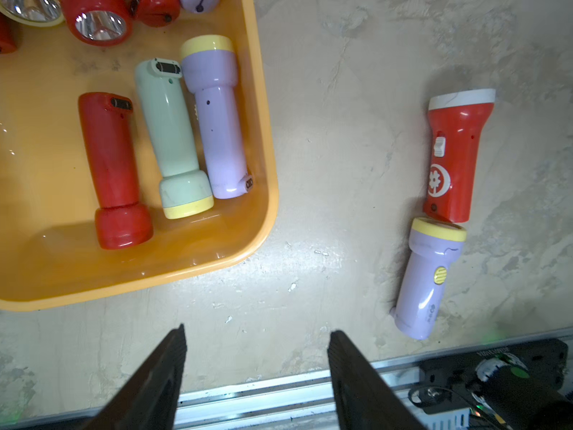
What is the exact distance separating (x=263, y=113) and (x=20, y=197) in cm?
24.1

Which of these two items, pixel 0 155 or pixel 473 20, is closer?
pixel 0 155

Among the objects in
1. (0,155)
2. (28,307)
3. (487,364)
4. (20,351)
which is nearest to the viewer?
(28,307)

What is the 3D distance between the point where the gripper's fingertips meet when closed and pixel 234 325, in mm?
195

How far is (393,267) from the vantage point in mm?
298

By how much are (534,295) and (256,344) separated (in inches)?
14.06

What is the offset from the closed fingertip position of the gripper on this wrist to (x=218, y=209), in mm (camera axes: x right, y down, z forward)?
(-60, -54, 147)

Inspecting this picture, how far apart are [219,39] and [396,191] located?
225 mm

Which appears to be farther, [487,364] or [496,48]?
[487,364]

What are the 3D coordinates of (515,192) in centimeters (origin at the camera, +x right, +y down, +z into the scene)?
(26.2, -2.5, 31.0)

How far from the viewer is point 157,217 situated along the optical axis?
230 millimetres

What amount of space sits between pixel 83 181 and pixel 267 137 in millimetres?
186

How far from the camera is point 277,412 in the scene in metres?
0.306

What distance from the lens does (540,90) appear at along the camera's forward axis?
0.290 metres

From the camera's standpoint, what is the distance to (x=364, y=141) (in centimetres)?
26.1

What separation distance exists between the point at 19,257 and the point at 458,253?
41.5 centimetres

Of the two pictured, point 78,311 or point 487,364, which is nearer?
point 78,311

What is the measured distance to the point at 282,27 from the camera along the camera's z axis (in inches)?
8.79

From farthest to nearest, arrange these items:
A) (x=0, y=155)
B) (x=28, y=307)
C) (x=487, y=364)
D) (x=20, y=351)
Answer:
(x=487, y=364) > (x=20, y=351) > (x=0, y=155) > (x=28, y=307)

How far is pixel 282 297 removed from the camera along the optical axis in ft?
0.909

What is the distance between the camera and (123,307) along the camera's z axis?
0.242 metres

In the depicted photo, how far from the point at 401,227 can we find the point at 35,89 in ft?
1.263

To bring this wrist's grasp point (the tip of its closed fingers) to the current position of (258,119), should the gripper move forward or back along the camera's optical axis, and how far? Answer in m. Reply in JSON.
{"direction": "forward", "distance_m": 0.075}

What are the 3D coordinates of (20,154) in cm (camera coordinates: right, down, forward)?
(-24.5, -5.2, 19.4)

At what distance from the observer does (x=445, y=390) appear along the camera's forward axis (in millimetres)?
347

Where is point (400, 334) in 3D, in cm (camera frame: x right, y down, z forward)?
(13.9, 13.8, 31.9)

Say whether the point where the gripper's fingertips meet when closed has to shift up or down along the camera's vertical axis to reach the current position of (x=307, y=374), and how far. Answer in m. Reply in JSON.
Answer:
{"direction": "down", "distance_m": 0.134}
